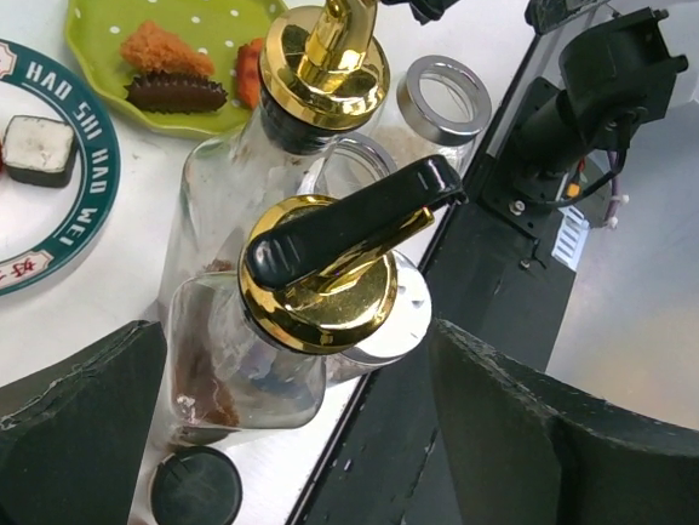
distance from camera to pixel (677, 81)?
Pixel (677, 81) lies at roughly 0.427 meters from the camera.
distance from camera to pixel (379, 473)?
Pixel (379, 473) lies at roughly 0.373 meters from the camera.
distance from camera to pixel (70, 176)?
Pixel (70, 176) lies at roughly 0.351 meters from the camera.
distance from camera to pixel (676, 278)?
Pixel (676, 278) lies at roughly 0.567 meters from the camera.
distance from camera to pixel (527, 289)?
Pixel (527, 289) lies at roughly 0.485 meters from the camera.
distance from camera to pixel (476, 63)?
Pixel (476, 63) lies at roughly 0.571 meters from the camera.
